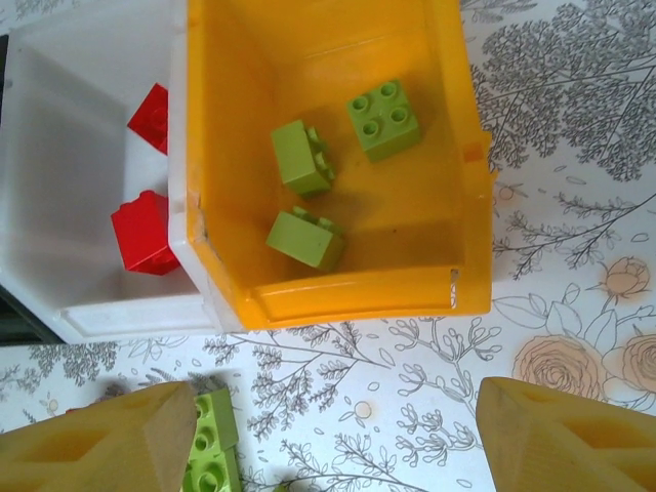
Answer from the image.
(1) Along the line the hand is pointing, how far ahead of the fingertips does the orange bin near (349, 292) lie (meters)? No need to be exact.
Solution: 0.09m
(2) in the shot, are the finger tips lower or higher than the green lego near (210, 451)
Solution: higher
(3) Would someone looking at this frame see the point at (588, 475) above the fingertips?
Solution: no
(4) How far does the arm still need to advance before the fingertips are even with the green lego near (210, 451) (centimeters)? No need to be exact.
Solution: 8cm
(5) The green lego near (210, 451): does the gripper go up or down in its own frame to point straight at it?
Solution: down
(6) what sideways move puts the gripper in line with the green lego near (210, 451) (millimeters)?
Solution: 66mm to the left
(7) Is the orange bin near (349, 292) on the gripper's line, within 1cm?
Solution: no
